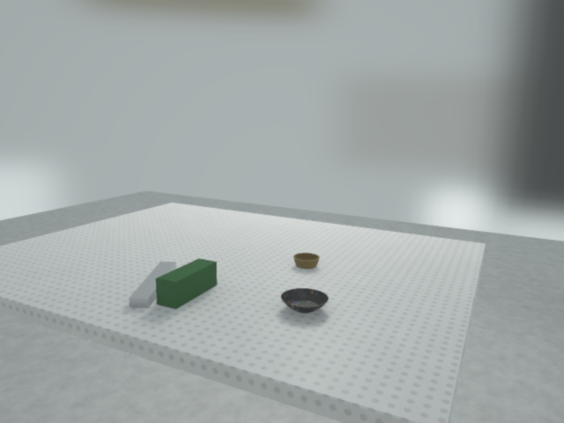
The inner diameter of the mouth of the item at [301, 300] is 8 cm.
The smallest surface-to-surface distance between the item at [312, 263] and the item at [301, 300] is 16 cm.
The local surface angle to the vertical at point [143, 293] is 90°.
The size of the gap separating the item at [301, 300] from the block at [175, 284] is 15 cm.
